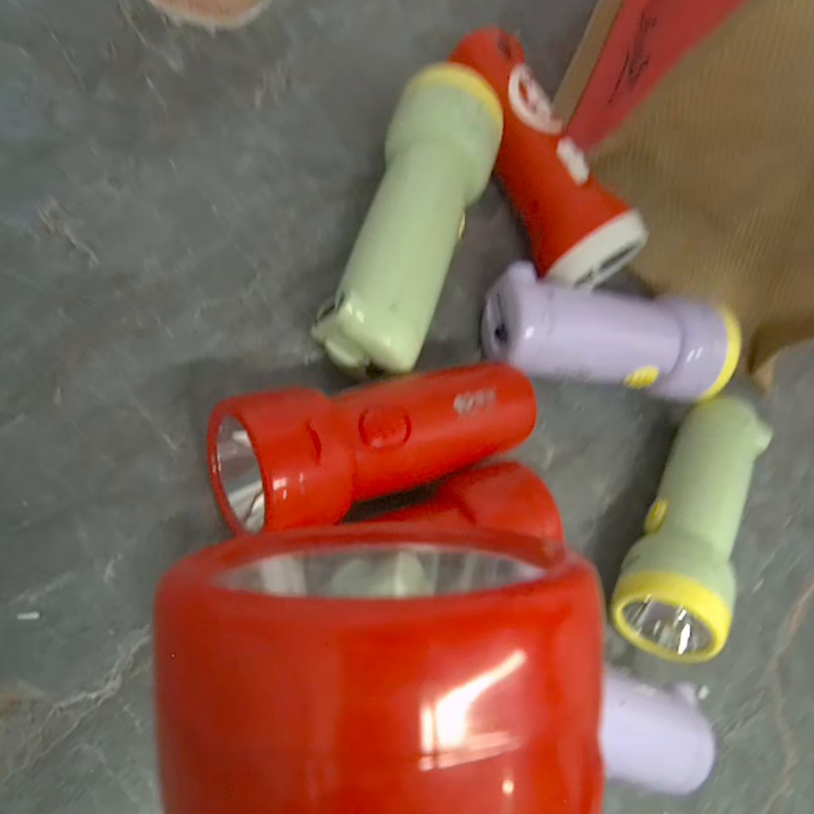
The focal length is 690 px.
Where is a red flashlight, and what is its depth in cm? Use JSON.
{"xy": [307, 451], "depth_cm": 20.3}
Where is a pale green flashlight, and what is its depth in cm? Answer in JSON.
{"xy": [679, 585], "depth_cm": 27.2}
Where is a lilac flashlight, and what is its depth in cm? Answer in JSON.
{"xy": [664, 344], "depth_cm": 30.9}
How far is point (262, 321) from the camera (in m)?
0.255
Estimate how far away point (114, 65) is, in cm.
25.1
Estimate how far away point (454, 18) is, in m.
0.347
